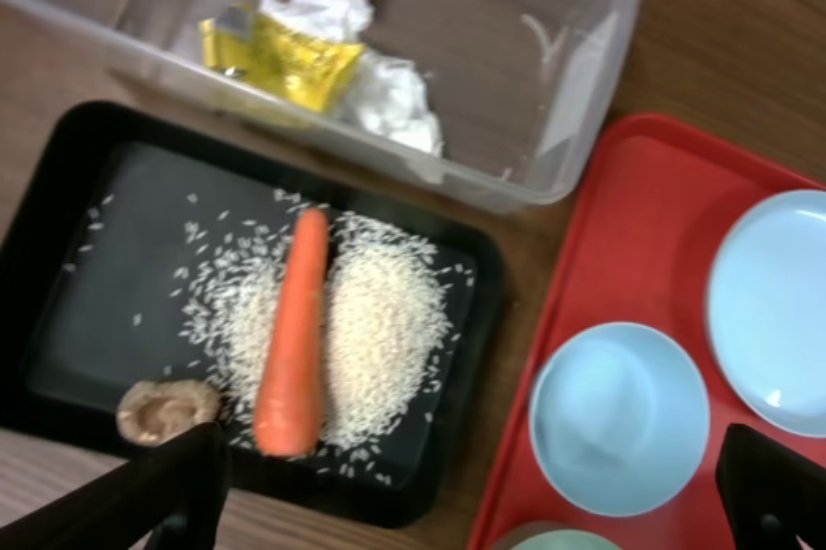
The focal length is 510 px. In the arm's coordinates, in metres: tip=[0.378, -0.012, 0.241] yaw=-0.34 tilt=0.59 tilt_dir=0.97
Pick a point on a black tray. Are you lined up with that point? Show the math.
Black tray: pixel (66, 349)
Spot straight below the gripper: (409, 362)
Gap right in the picture ~ -0.208 m
Gap up in the picture ~ 0.006 m
Picture right, in the arm's axes = (cos(yaw), sin(yaw)) = (cos(-0.34), sin(-0.34)) = (0.943, -0.333)
Picture up, in the arm's axes = (-sin(yaw), cos(yaw)) = (0.333, 0.943)
Move = gap right * picture right + gap up * picture up = -0.208 * (0.943, -0.333) + 0.006 * (0.333, 0.943) = (-0.194, 0.075) m
Goal = tip + move = (0.378, -0.012) + (-0.194, 0.075) = (0.184, 0.063) m
Length of the move = sqrt((-0.194)**2 + 0.075**2) = 0.208 m
Lined up (within 0.02 m)? 0.208 >= 0.02, so no
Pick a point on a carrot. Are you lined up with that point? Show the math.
Carrot: pixel (287, 416)
Spot straight below the gripper: (409, 362)
Gap right in the picture ~ -0.070 m
Gap up in the picture ~ -0.029 m
Picture right, in the arm's axes = (cos(yaw), sin(yaw)) = (cos(-0.34), sin(-0.34)) = (0.943, -0.333)
Picture up, in the arm's axes = (-sin(yaw), cos(yaw)) = (0.333, 0.943)
Move = gap right * picture right + gap up * picture up = -0.070 * (0.943, -0.333) + (-0.029) * (0.333, 0.943) = (-0.076, -0.004) m
Goal = tip + move = (0.378, -0.012) + (-0.076, -0.004) = (0.302, -0.016) m
Length of the move = sqrt((-0.076)**2 + (-0.004)**2) = 0.076 m
Lined up (within 0.02 m)? 0.076 >= 0.02, so no
